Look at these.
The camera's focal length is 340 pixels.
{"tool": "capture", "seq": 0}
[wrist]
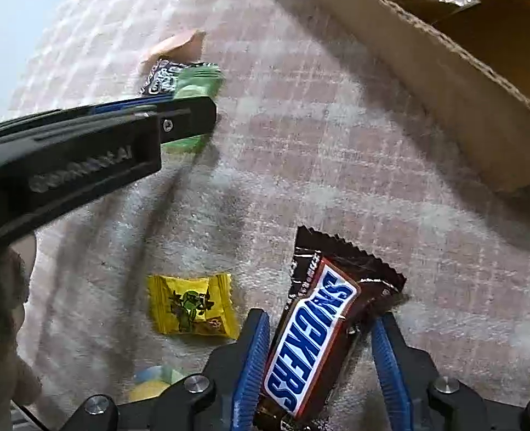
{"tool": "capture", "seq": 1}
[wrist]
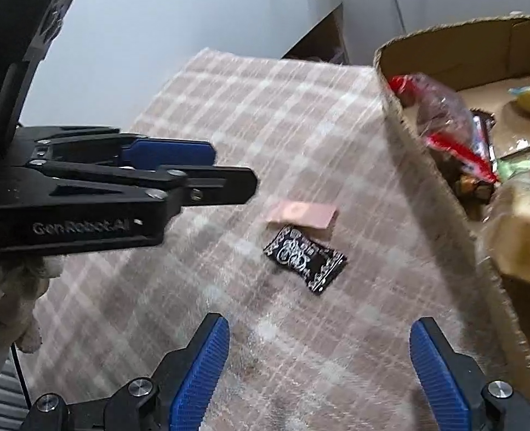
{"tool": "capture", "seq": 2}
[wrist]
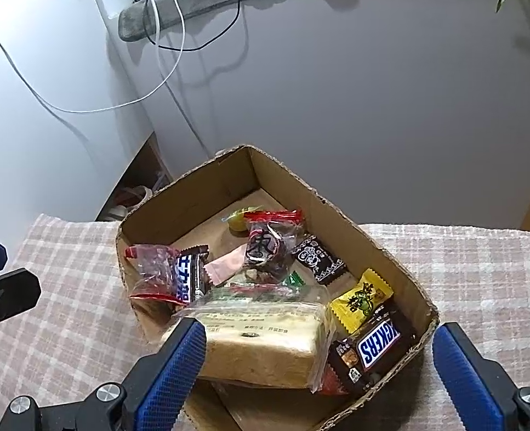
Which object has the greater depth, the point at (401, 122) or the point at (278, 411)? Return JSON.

{"result": "point at (401, 122)"}

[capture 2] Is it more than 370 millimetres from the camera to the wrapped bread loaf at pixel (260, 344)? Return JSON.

{"result": false}

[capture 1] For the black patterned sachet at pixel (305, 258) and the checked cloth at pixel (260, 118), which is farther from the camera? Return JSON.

{"result": "checked cloth"}

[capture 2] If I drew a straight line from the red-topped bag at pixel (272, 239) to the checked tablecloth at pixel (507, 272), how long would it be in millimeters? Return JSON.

{"result_mm": 218}

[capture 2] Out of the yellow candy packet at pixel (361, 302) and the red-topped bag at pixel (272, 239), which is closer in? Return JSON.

{"result": "yellow candy packet"}

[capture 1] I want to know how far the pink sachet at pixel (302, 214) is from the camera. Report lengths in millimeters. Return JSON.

{"result_mm": 218}

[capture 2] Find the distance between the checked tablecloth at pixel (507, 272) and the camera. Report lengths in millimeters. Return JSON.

{"result_mm": 245}

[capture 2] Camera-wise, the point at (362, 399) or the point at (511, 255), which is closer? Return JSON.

{"result": "point at (362, 399)"}

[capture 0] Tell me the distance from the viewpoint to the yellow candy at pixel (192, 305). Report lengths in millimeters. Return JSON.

{"result_mm": 135}

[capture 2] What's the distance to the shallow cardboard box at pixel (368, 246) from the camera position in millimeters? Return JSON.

{"result_mm": 240}

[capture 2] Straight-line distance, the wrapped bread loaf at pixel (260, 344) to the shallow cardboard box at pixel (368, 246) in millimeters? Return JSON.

{"result_mm": 109}

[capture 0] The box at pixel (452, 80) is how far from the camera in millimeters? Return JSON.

{"result_mm": 80}

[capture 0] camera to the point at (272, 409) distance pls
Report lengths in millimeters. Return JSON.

{"result_mm": 108}

